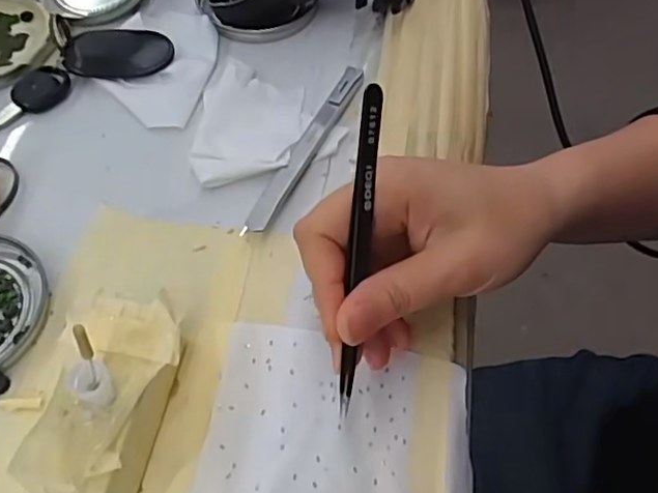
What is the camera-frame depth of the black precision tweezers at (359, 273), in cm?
24.6
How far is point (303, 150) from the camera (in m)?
0.34
